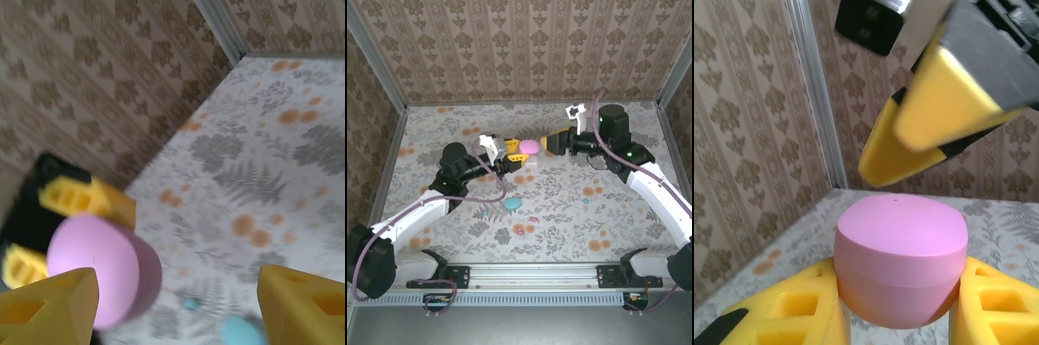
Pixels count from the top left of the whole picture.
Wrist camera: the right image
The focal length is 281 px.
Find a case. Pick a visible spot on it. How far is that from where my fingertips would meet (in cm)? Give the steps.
Where the fingertips would meet: pixel (898, 275), depth ~ 9.4 cm
Case: pixel (901, 255), depth ~ 6.6 cm
Ahead = object depth - fingertip depth = 6.6 - 9.4 = -2.8 cm
Right of the fingertips ~ 0.0 cm
Down from the fingertips ~ -1.5 cm
Total distance = sqrt(ahead**2 + right**2 + down**2) = sqrt((-2.8)**2 + 0.0**2 + (-1.5)**2) = 3.2 cm
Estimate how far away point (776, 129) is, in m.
0.695
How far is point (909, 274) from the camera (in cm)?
6.7
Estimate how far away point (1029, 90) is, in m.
0.117
